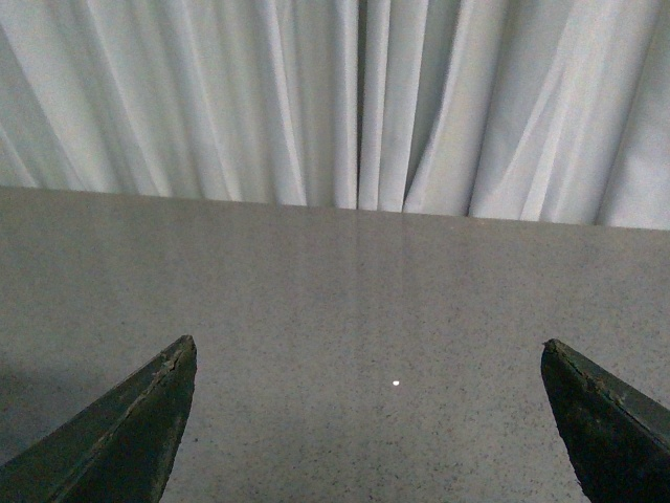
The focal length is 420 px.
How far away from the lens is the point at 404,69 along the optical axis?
540mm

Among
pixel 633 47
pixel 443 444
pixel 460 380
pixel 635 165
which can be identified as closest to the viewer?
pixel 443 444

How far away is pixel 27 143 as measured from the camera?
762 millimetres

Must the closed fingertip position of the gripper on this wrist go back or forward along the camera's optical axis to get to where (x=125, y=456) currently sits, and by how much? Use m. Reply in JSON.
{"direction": "back", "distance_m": 0.030}

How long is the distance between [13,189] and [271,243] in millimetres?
580

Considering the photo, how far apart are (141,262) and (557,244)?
0.579 m

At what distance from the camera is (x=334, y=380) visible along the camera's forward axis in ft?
1.282

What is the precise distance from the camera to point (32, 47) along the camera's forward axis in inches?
25.52

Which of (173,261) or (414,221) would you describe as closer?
(173,261)

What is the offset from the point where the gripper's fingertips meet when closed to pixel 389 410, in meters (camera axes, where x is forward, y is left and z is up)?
(0.261, -0.040, -0.111)

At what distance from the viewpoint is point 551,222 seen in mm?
637

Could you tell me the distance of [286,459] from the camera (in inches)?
12.84

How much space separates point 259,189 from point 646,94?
1.874 feet

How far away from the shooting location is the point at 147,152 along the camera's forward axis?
720mm

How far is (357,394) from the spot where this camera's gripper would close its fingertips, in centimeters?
29.4

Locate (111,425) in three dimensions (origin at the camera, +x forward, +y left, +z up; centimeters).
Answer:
(6.8, 3.7, -2.8)

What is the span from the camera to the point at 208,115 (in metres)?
0.651

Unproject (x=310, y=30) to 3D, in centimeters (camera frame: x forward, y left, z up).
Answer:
(57.8, 3.5, 31.4)

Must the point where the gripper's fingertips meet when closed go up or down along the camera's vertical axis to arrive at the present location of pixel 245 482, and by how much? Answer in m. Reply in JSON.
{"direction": "down", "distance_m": 0.147}

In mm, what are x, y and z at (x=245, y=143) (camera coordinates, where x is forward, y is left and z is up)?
(694, 150, 189)

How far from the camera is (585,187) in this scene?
0.609m

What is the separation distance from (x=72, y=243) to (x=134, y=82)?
27.1 cm

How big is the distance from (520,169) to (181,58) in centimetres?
51.3

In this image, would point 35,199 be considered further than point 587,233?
Yes

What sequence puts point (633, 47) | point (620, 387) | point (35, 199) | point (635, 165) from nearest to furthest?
1. point (620, 387)
2. point (633, 47)
3. point (635, 165)
4. point (35, 199)

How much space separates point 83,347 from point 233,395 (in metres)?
0.185

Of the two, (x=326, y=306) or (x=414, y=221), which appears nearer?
(x=326, y=306)
